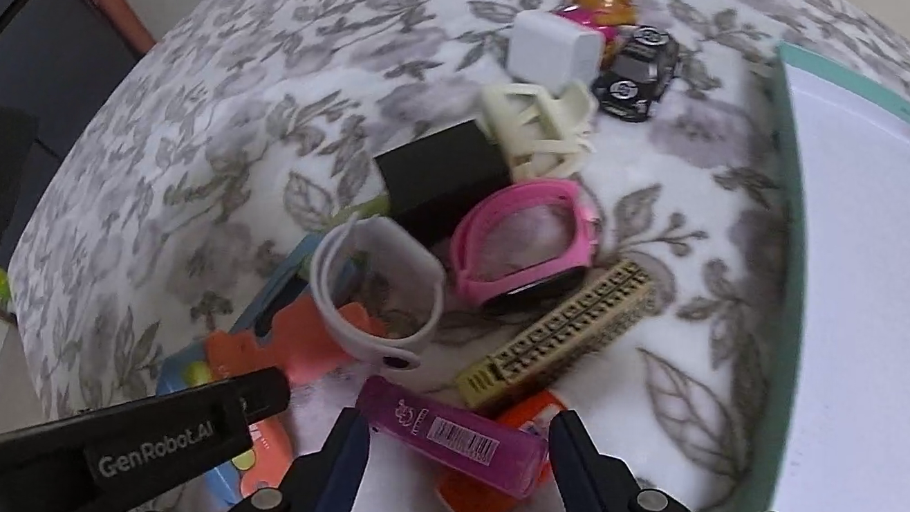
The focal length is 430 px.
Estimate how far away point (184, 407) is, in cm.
7.6
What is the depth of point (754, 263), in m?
0.151
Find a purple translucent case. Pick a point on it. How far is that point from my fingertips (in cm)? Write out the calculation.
Where the fingertips would meet: pixel (458, 423), depth: about 12.9 cm
Purple translucent case: pixel (502, 456), depth: about 12.5 cm
Ahead = object depth - fingertip depth = 12.5 - 12.9 = -0.4 cm
Right of the fingertips: about 1.4 cm
Down from the fingertips: about 1.0 cm
Total distance = sqrt(ahead^2 + right^2 + down^2) = sqrt((-0.4)^2 + 1.4^2 + 1.0^2) = 1.8 cm
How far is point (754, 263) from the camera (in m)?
0.151
